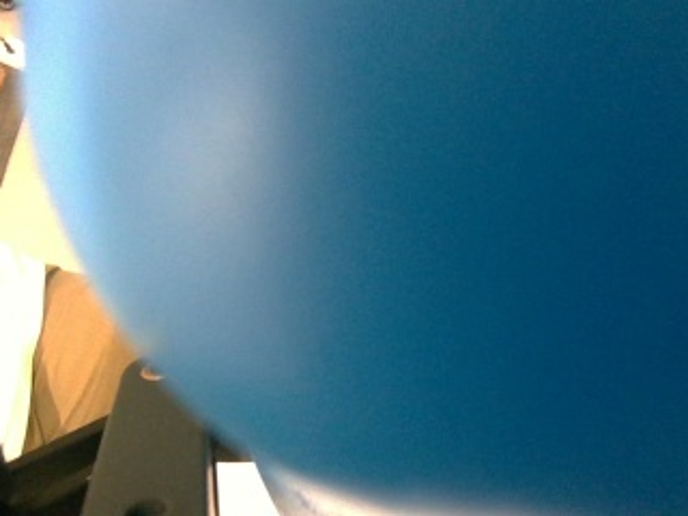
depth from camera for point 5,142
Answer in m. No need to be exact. 1.30 m
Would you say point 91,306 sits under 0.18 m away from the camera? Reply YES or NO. NO
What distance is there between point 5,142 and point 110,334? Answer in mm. 1213 mm
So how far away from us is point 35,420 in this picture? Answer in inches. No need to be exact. 15 in
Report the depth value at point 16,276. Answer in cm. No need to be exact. 42 cm
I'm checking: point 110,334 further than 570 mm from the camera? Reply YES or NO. NO
